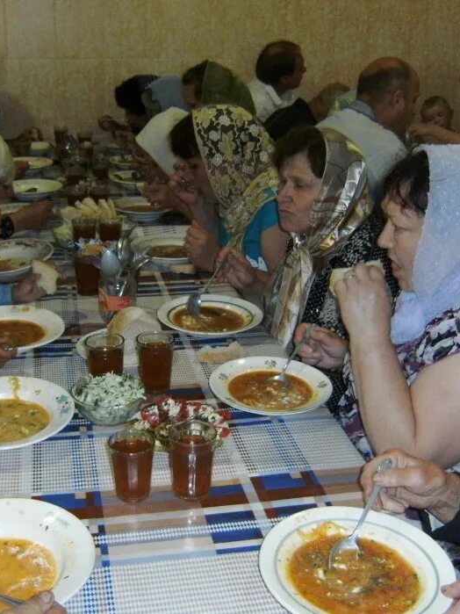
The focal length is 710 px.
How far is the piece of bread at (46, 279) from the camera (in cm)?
278.3
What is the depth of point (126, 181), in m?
4.855
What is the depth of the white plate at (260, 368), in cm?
204.7
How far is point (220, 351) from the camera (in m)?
2.219
